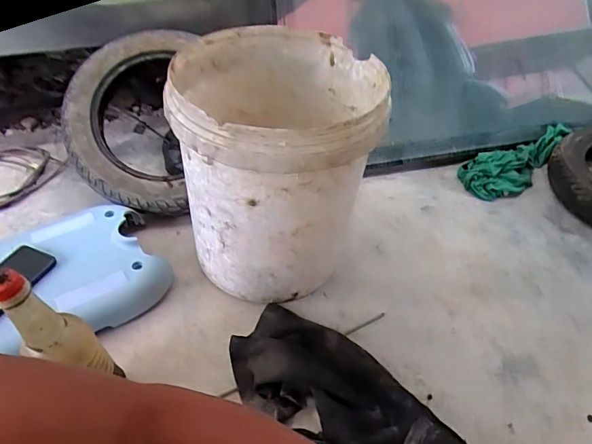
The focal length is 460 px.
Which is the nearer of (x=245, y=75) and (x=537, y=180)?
(x=245, y=75)

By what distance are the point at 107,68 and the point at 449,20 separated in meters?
1.328

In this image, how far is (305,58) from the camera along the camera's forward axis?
75.4 centimetres

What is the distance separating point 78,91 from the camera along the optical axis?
89.3 centimetres

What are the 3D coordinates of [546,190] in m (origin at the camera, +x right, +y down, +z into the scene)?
(0.557, -0.070, 1.016)

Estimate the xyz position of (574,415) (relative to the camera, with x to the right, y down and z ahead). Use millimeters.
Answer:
(404, 282, 663)

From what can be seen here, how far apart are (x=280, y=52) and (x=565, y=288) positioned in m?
0.660

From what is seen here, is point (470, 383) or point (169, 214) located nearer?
point (470, 383)

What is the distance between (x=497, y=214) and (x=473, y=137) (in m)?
0.209

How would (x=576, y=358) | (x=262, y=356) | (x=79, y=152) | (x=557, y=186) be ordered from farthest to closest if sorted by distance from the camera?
(x=557, y=186)
(x=79, y=152)
(x=576, y=358)
(x=262, y=356)

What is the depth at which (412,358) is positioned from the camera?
2.334 ft

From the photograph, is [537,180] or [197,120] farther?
[537,180]

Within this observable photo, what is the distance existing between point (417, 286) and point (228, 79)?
48.2cm

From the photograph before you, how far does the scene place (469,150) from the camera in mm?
1065

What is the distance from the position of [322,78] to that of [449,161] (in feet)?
1.491

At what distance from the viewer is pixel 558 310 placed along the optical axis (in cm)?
79.1

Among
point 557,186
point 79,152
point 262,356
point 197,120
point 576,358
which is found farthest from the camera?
point 557,186

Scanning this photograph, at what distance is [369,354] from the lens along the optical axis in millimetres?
708

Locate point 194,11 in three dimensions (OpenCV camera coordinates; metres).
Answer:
(-0.212, -0.440, 0.955)

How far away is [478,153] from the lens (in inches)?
41.08

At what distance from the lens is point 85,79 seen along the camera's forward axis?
2.963 feet

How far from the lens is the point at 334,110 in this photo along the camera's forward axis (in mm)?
812

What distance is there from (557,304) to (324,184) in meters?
0.509
